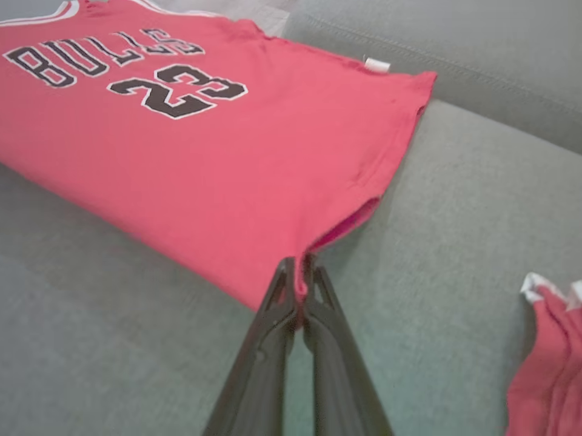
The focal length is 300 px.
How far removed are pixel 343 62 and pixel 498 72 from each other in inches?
8.49

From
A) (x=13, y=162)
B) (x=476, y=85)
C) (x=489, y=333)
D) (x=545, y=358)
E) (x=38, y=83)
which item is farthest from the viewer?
(x=476, y=85)

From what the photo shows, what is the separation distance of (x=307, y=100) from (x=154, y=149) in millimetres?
130

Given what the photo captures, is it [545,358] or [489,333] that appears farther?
[489,333]

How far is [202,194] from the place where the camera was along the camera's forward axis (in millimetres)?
178

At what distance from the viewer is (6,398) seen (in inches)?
5.85

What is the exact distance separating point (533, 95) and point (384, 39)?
202 mm

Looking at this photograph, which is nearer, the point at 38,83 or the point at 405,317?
the point at 405,317

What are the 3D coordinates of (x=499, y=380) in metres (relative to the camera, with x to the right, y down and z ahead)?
(0.114, 0.089, 0.151)

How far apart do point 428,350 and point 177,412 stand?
137 millimetres

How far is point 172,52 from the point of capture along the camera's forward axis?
29.3 cm

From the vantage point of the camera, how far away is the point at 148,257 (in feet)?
0.60

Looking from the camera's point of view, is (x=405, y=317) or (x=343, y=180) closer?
(x=405, y=317)

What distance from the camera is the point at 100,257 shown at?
18.4cm

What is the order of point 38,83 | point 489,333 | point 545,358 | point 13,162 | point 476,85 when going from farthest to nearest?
point 476,85
point 38,83
point 13,162
point 489,333
point 545,358

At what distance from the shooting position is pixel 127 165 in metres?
0.19

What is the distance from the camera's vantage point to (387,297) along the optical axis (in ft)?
0.57

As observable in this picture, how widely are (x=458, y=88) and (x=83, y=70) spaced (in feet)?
1.38

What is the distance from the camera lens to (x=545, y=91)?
36.3 centimetres

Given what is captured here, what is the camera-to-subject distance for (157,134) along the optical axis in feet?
0.69

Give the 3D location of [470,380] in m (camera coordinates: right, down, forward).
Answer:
(0.097, 0.088, 0.151)

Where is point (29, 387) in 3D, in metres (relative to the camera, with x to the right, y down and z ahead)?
(-0.141, 0.091, 0.151)

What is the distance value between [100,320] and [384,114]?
0.826 feet
